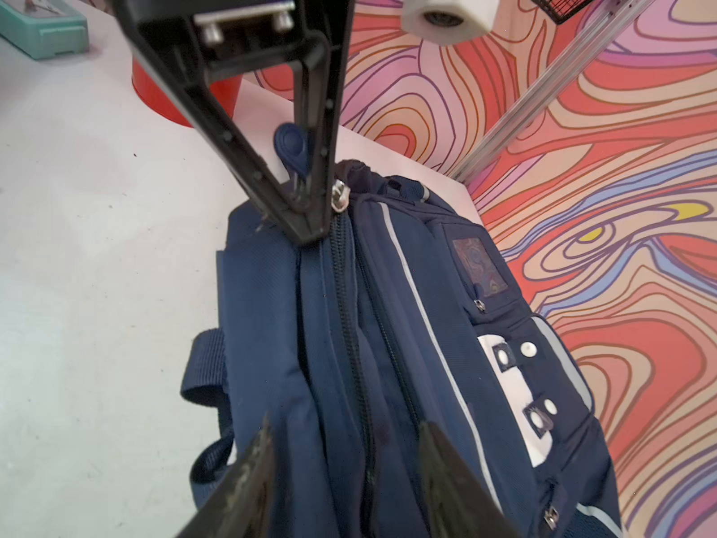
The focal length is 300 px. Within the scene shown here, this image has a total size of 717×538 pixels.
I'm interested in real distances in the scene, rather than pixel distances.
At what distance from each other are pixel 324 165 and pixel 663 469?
20.96 inches

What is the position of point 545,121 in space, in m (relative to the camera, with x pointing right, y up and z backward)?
(0.358, 0.263, -0.579)

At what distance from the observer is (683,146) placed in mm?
413

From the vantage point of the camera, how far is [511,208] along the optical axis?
1.987 feet

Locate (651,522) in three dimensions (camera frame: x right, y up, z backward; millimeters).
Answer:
(358, -288, -371)

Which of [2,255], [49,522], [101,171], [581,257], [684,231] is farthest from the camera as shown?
[581,257]

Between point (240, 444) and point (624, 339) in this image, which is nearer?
point (240, 444)

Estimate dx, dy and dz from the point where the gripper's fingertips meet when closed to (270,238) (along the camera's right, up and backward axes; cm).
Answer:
(-3.7, 6.3, -3.3)

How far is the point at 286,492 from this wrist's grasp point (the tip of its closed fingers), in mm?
24

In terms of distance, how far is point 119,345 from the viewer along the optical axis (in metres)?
0.19

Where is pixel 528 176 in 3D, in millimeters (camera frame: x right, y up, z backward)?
(330, 167, -589)

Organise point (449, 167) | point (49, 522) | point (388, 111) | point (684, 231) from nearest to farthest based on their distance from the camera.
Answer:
point (49, 522) < point (684, 231) < point (388, 111) < point (449, 167)

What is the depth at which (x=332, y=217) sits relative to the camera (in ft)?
0.46

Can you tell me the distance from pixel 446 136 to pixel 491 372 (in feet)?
1.71

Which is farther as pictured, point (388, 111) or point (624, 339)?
point (388, 111)

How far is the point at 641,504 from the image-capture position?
1.249 feet

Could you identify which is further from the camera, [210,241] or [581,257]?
[581,257]

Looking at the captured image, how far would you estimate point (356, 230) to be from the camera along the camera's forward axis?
8.11 inches

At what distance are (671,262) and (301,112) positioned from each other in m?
0.52

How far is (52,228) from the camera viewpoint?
0.20 metres

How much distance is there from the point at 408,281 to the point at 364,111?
0.46 meters

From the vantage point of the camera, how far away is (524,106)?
58.5 centimetres

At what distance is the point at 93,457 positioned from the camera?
16.2 centimetres

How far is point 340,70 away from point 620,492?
56.8 cm

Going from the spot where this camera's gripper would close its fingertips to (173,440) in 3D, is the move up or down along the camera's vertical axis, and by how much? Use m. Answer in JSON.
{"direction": "down", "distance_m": 0.048}

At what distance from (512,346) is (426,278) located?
16.2 centimetres

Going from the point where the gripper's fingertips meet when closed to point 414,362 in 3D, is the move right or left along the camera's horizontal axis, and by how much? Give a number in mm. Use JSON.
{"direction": "right", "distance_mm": 32}
